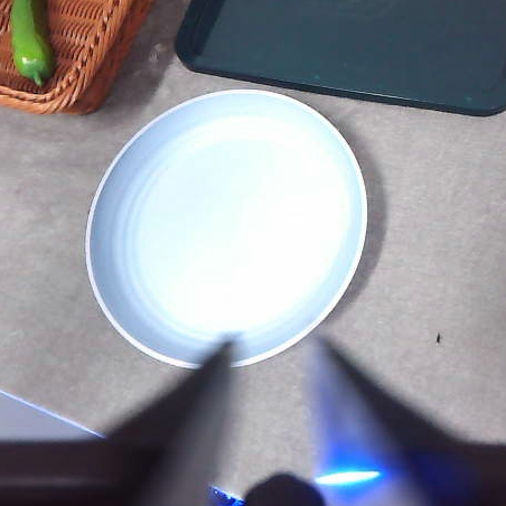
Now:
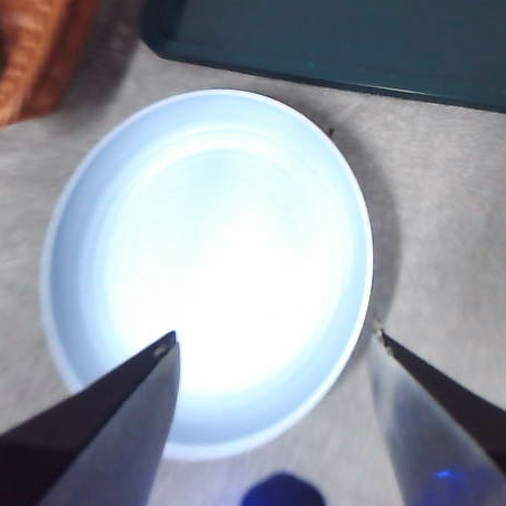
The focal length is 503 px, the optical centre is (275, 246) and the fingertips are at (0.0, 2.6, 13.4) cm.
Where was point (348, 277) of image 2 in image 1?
[345, 234]
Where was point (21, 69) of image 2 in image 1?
[81, 64]
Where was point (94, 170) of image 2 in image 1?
[134, 152]
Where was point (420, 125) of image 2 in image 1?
[401, 123]
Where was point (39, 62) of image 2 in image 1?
[99, 60]
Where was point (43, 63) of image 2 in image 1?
[100, 62]
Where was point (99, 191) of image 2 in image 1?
[136, 170]
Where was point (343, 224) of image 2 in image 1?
[341, 195]
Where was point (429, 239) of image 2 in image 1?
[408, 205]
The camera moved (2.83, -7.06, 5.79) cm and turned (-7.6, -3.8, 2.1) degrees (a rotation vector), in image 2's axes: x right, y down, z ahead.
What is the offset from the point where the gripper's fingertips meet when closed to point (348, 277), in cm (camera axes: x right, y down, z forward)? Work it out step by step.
In image 1: (345, 234)
Lens distortion: small
Corrected for the turn = (345, 234) rotated by (7.6, 3.8, -2.1) degrees = (379, 163)
Shift in y = 163 - 277 = -114 px
Pixels from centre = 163 - 246 = -83 px
Depth = (focal length * move down - pixels from centre * move ahead) / shift = (503 * (-7.06) - (-83) * 5.79) / (-114) = (-3551.18 - (-480.57)) / (-114) = -3070.61 / (-114) = 26.9 cm
Right of the camera = (x - centre x) * depth / focal length = (348 - 275) * 26.9 / 503 = 3.9 cm
Down from the camera = (y - centre y) * depth / focal length = (277 - 246) * 26.9 / 503 = 1.7 cm
Offset = (right, down, depth) - fingertips = (3.9, 1.7, 26.9) - (0.0, 2.6, 13.4) = (3.9, -0.9, 13.5) cm
Between the fingers? no
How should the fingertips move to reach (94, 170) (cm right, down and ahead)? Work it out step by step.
In image 1: (134, 152)
Lens distortion: small
Corrected for the turn = (134, 152) rotated by (7.6, 3.8, -2.1) degrees = (161, 88)
Shift in y = 88 - 170 = -82 px
Pixels from centre = 88 - 246 = -158 px
Depth = (focal length * move down - pixels from centre * move ahead) / shift = (503 * (-7.06) - (-158) * 5.79) / (-82) = (-3551.18 - (-914.82)) / (-82) = -2636.36 / (-82) = 32.2 cm
Right of the camera = (x - centre x) * depth / focal length = (94 - 275) * 32.2 / 503 = -11.6 cm
Down from the camera = (y - centre y) * depth / focal length = (170 - 246) * 32.2 / 503 = -4.9 cm
Offset = (right, down, depth) - fingertips = (-11.6, -4.9, 32.2) - (0.0, 2.6, 13.4) = (-11.6, -7.5, 18.8) cm
Between the fingers? no
